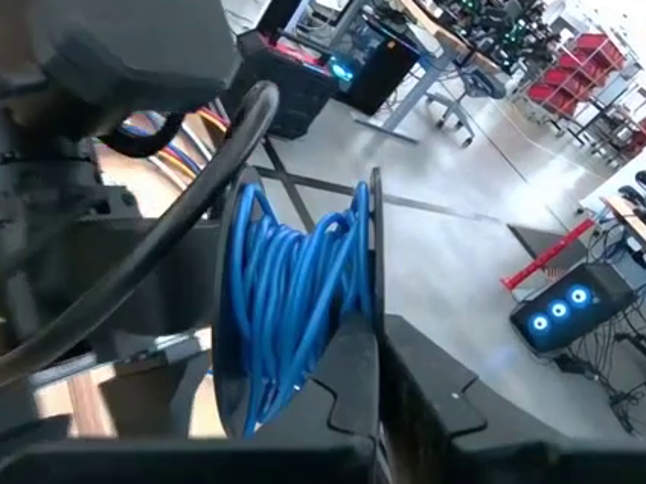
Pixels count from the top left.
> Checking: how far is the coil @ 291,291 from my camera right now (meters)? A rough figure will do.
Around 0.11 meters.
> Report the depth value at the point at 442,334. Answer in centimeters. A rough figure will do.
Around 216 centimeters.
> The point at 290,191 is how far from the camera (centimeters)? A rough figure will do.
Around 219 centimeters.
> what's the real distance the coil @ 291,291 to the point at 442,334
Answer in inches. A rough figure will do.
Around 85 inches.
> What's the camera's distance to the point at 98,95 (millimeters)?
Around 140 millimeters.
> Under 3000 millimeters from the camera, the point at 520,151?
No.
